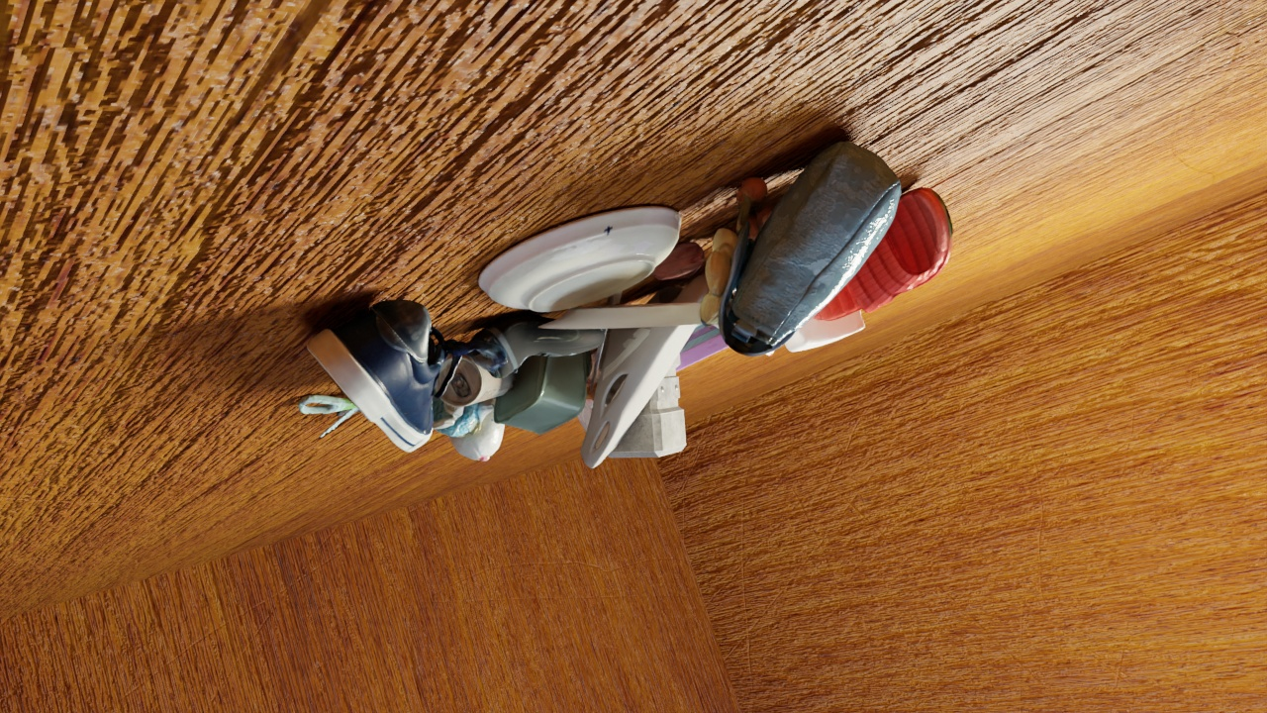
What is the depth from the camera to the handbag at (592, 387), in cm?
132.8
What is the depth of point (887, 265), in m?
0.987
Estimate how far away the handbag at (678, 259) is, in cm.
91.7
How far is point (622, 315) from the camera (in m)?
0.854
